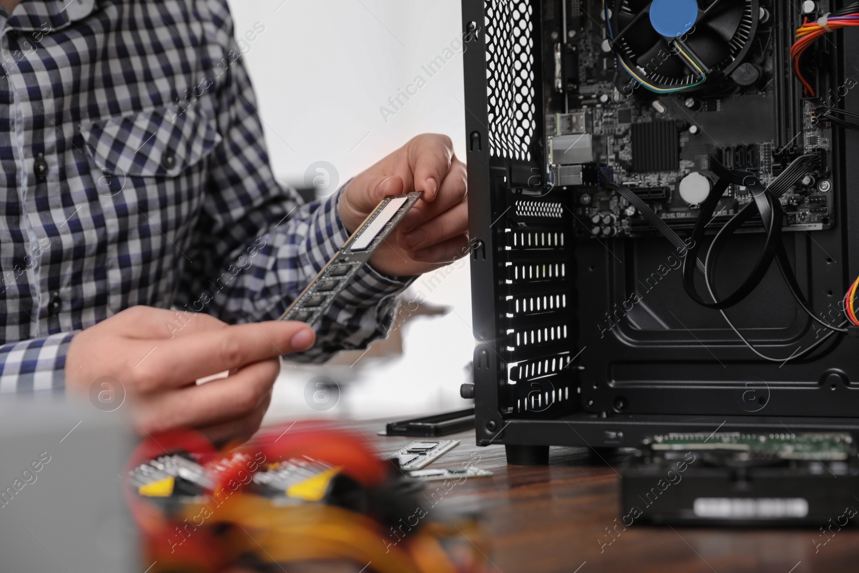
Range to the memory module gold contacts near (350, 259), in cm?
74.3 centimeters
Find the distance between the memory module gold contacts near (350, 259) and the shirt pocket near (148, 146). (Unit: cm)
41.5 centimeters
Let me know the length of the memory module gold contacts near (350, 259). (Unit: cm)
11.3 centimeters
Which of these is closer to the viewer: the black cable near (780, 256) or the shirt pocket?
the black cable
